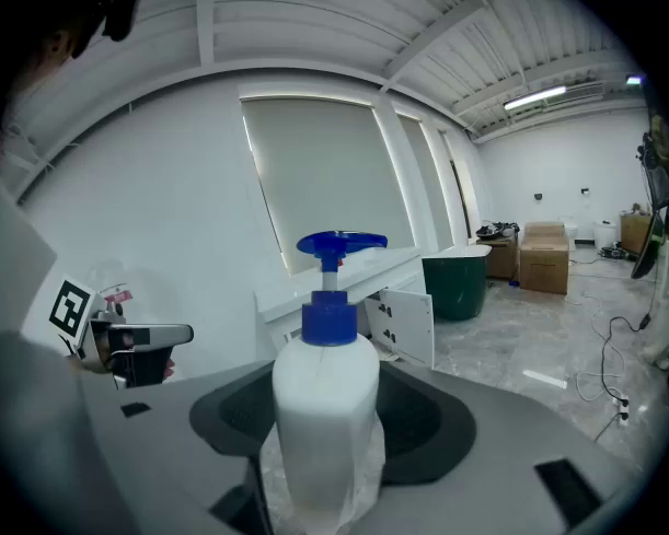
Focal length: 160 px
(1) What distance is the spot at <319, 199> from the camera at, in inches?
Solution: 54.9
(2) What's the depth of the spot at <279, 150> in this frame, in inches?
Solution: 48.1
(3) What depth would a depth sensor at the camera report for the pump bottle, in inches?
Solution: 2.7
